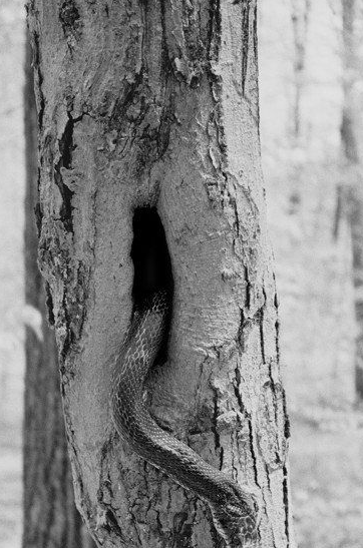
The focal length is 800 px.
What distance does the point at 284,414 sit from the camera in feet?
5.61

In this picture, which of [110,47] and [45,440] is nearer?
[110,47]

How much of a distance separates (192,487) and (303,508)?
292 inches

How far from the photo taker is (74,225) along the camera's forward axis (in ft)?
5.37

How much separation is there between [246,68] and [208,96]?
0.41ft

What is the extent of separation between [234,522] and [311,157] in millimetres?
8528

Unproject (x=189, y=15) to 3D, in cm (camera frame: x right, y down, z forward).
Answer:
(1, -48, 155)

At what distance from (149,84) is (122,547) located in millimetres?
934

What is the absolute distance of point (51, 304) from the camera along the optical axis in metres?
1.73

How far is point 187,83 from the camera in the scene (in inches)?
61.3

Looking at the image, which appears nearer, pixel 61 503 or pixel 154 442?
pixel 154 442

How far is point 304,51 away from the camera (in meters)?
8.71

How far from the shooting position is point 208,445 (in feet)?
5.22

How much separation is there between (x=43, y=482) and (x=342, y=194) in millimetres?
11993

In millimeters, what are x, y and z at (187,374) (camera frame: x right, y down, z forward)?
(11, 203, 1612)

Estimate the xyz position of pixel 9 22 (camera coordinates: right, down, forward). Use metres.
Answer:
(-1.18, -1.72, 5.72)

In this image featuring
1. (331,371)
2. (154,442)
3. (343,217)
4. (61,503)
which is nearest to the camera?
(154,442)

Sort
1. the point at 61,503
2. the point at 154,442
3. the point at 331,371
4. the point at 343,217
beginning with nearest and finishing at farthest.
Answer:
the point at 154,442
the point at 61,503
the point at 331,371
the point at 343,217

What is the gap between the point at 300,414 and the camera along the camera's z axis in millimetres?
13526

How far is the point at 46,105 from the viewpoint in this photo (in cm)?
166

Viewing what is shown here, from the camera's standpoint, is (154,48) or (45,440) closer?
(154,48)

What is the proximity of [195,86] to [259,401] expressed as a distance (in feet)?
2.10

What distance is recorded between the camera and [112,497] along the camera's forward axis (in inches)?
63.6
